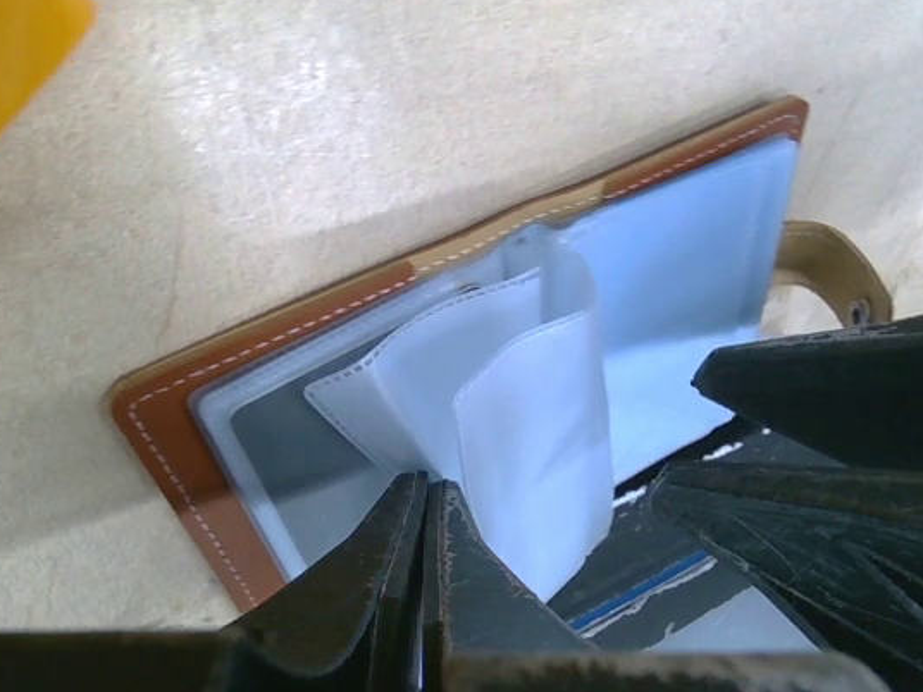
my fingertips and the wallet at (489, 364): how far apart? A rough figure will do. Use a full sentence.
The wallet at (489, 364) is located 3 cm from the end effector's fingertips.
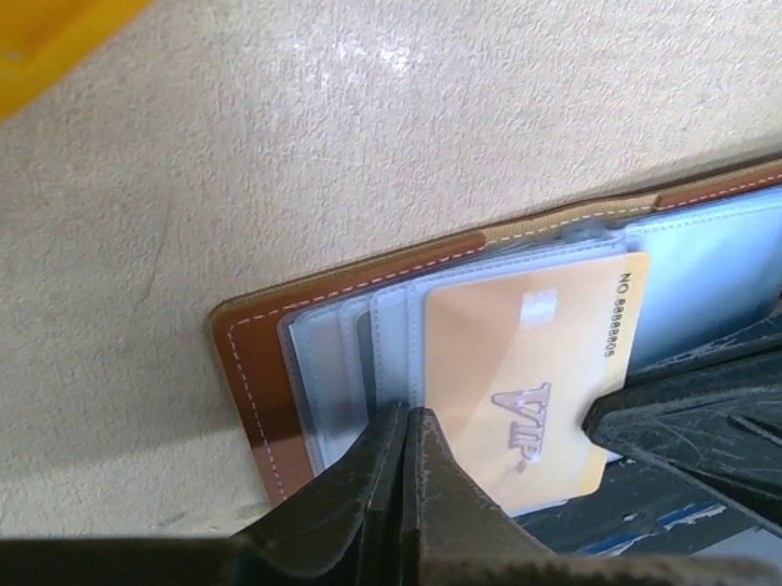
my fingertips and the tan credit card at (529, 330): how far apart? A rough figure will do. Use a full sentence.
The tan credit card at (529, 330) is located 3 cm from the end effector's fingertips.
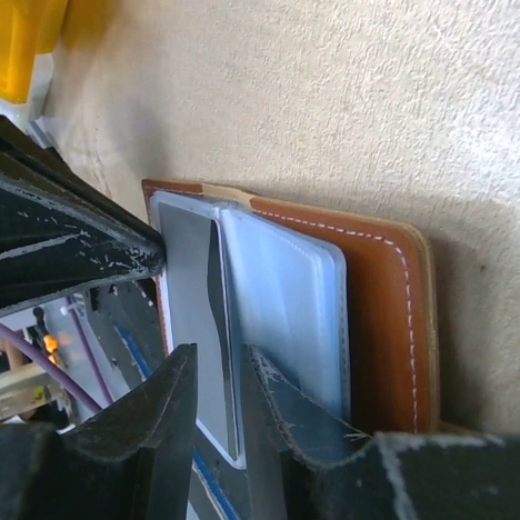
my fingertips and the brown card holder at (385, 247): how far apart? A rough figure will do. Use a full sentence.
The brown card holder at (385, 247) is located 7 cm from the end effector's fingertips.
